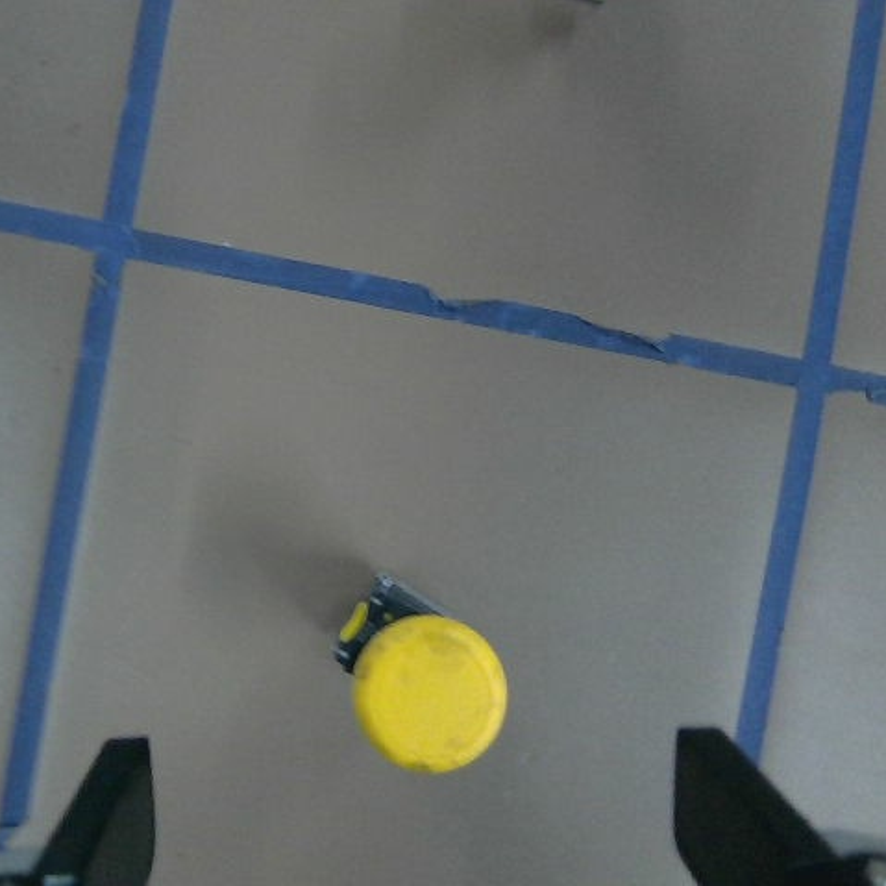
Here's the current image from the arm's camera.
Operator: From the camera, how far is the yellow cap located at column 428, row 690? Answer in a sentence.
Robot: I'd estimate 8.5 inches.
